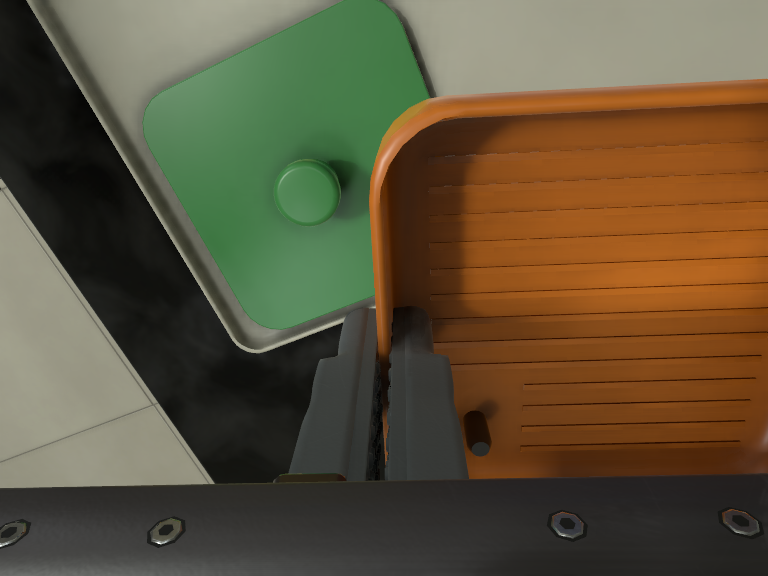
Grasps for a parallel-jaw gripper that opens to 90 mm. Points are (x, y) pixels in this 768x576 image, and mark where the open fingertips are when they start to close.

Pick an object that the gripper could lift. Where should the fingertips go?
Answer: [[267, 151], [357, 217]]

